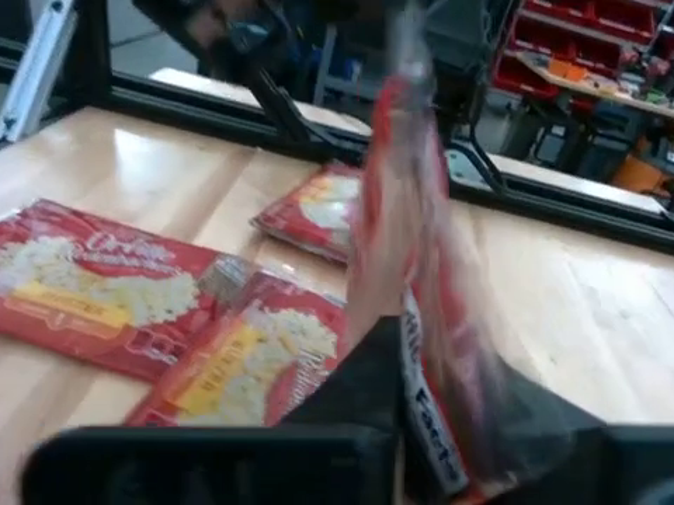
depth at the spot at (325, 240): 34.3 centimeters
sensor-to-spot at (184, 373) distance: 22.2 centimeters
the spot at (541, 73) or the spot at (70, 271) farther away: the spot at (541, 73)
farther of the spot at (222, 282) and the spot at (336, 394): the spot at (222, 282)
Euclidean distance the spot at (336, 394) to the spot at (325, 240): 27.9 centimeters
depth at the spot at (600, 31): 336.0 centimeters
